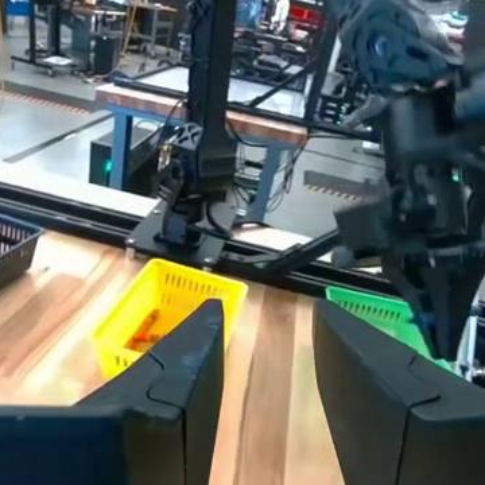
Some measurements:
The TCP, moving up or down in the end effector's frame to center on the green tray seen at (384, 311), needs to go 190 millimetres down.
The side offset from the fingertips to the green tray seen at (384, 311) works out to 165 millimetres right.
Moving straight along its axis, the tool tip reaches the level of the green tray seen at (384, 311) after 356 millimetres.
